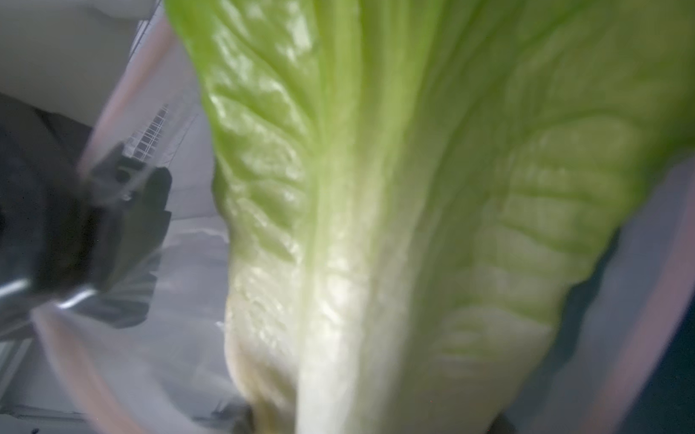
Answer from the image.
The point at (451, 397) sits 6 centimeters from the camera.
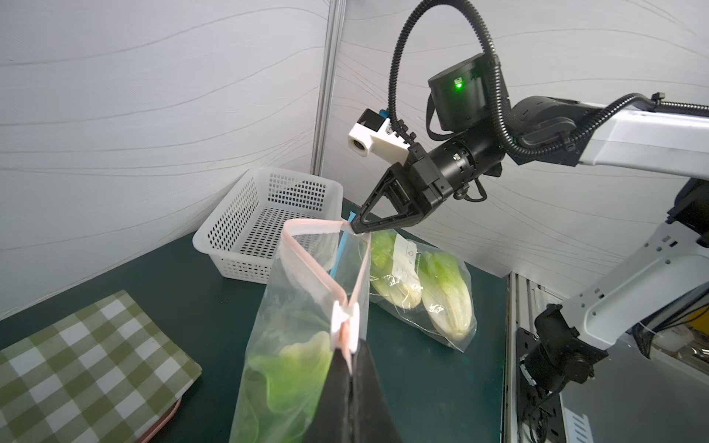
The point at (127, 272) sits 48 centimeters from the camera.
